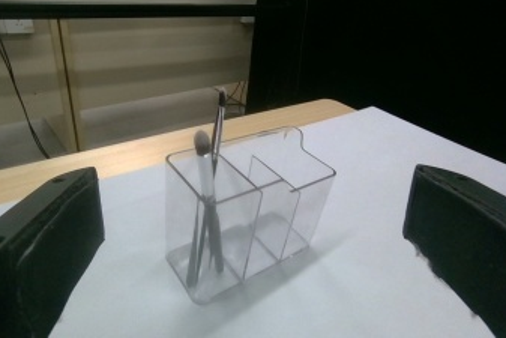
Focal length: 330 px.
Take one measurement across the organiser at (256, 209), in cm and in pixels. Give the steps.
Real span ≈ 16.0 cm
Edges: (173, 270), (302, 133)
Span in pixels = √((302 - 173)² + (270 - 133)²) = 188 px
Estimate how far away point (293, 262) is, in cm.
29.1
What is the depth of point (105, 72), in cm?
143.7
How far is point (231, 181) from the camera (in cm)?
24.2
